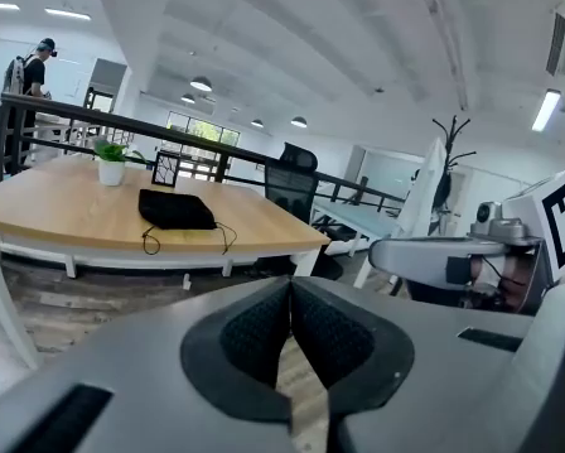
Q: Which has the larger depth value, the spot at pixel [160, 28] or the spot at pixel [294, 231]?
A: The spot at pixel [160, 28].
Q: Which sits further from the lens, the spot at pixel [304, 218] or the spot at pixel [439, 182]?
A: The spot at pixel [304, 218].
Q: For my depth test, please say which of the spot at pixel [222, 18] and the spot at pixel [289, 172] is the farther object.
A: The spot at pixel [222, 18].
